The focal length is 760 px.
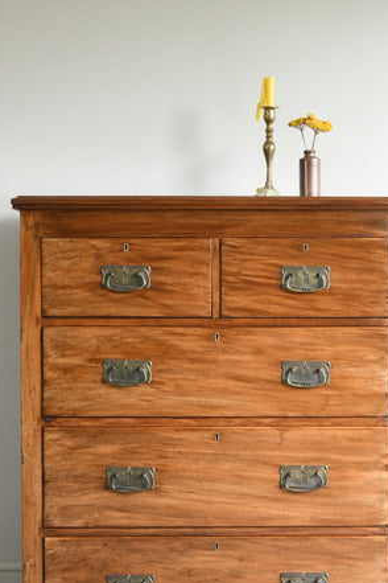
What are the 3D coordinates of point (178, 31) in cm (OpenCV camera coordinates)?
(-5, -91, 268)

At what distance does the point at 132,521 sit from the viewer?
2106 millimetres

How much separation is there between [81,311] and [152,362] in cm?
24

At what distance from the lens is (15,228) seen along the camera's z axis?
2.68 meters

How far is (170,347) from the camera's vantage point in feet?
6.92

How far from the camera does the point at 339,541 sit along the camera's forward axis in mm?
2100

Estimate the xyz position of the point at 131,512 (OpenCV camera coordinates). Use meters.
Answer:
(-0.18, 0.62, 2.11)

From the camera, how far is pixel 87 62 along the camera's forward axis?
268cm

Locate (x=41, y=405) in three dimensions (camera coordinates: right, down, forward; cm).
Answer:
(-43, 32, 212)

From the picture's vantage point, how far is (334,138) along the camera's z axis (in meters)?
2.67

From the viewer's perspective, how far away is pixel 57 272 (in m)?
2.12

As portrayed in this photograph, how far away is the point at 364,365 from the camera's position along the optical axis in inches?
83.4

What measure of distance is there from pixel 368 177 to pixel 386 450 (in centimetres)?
101

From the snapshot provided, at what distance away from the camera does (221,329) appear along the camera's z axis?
83.2 inches

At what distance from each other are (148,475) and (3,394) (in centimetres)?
80

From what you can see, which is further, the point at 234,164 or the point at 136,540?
the point at 234,164

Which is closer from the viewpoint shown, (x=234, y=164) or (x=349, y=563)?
(x=349, y=563)

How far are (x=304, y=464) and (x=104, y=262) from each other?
2.60 feet

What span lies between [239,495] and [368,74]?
152cm

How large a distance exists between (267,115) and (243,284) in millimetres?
653

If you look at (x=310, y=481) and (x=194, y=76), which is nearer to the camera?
(x=310, y=481)
